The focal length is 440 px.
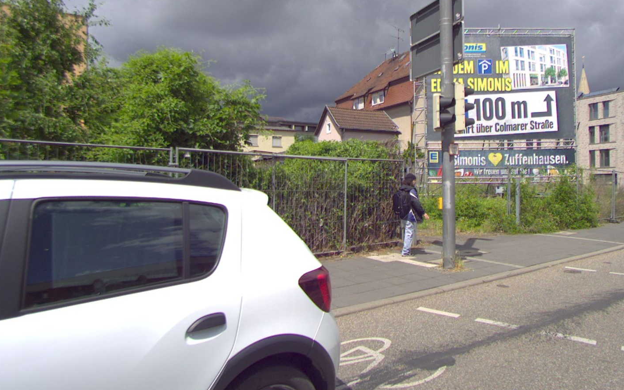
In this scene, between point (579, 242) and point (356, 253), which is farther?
point (579, 242)

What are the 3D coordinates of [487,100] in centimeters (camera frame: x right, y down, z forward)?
(691, -359, 1670)

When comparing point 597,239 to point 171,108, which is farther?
point 597,239

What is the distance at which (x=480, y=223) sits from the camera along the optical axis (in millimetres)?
13781

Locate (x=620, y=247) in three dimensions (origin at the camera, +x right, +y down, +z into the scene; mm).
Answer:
(7378, 1215, 10059)

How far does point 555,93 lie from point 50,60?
1682 cm

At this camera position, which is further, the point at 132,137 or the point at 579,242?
the point at 579,242

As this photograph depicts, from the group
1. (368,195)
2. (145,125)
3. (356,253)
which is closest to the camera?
(145,125)

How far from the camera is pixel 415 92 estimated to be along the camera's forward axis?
56.7ft

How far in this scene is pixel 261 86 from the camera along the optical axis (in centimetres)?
766

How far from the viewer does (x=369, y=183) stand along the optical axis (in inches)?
375

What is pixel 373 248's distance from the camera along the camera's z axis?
31.4 feet

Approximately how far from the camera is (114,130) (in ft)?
28.0

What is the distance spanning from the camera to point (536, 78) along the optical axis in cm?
1667

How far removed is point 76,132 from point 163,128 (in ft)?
8.18

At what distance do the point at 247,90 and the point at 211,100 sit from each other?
696 millimetres

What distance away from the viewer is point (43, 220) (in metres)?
1.93

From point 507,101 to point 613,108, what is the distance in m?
54.5

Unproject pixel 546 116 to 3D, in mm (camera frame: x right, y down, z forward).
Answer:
(9305, -2995, 16729)

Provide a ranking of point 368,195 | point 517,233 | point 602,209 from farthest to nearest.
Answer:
1. point 602,209
2. point 517,233
3. point 368,195

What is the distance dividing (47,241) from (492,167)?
1661 centimetres

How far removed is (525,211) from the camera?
1330cm

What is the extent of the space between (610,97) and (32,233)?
72.3m
